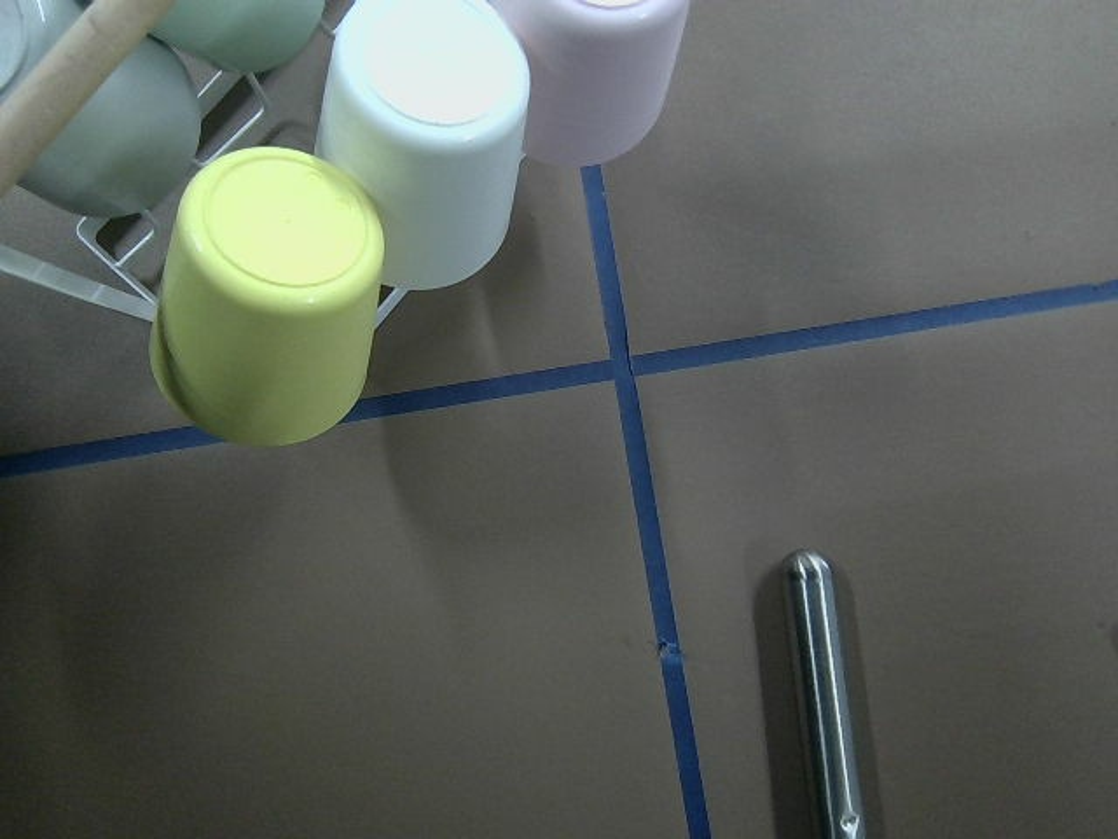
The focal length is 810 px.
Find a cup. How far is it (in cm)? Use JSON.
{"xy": [262, 332], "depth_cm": 23.2}
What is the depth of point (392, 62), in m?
0.229
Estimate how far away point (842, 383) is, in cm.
38.6
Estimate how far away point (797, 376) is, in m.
0.385
